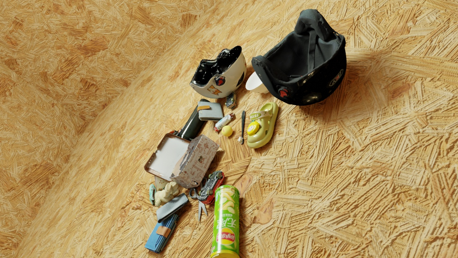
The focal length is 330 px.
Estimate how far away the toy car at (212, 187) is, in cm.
103.5
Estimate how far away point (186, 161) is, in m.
1.138
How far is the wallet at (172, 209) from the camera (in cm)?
112.0
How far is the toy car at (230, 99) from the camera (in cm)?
134.5
